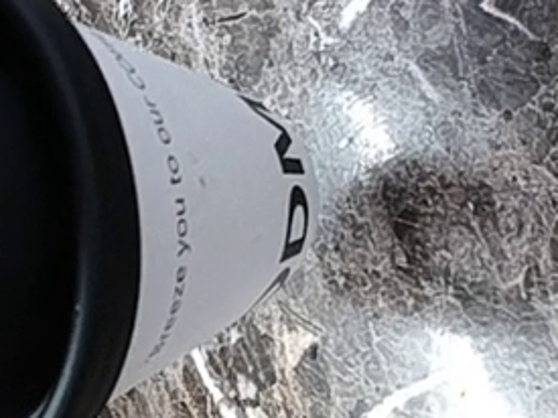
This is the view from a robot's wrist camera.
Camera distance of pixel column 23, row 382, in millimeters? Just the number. 84
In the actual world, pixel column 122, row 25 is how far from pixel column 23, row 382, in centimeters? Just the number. 27.3
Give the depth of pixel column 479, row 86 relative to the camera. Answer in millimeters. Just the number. 199
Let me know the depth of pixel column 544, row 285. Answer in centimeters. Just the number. 18.0
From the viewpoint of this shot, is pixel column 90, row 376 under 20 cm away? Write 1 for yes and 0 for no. 1
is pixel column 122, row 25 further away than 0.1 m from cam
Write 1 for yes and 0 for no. 1
